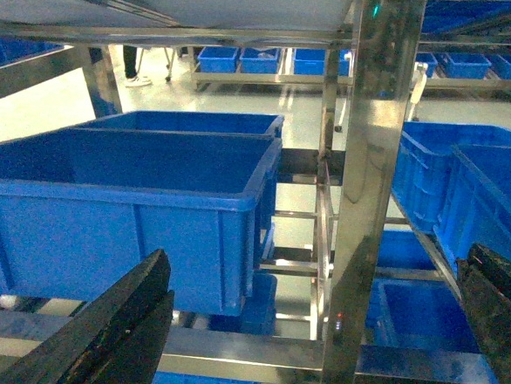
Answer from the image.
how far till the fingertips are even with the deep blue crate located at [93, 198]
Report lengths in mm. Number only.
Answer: 260
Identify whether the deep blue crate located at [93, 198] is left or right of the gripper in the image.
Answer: left
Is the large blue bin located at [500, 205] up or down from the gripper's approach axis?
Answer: down
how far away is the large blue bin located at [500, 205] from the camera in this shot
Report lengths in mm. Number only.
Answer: 414
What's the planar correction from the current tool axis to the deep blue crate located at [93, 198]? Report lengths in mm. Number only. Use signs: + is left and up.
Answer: [227, -147]
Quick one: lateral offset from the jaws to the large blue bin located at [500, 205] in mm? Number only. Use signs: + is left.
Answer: -244
